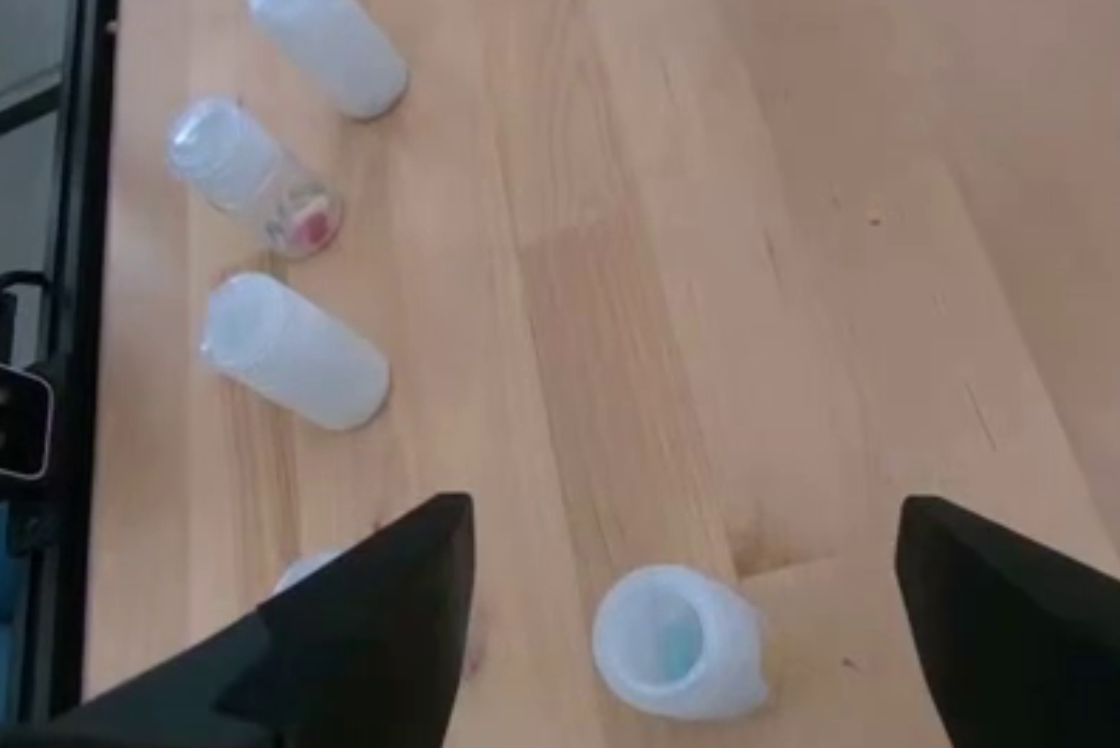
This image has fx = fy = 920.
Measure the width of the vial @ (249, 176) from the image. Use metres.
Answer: approx. 0.029 metres
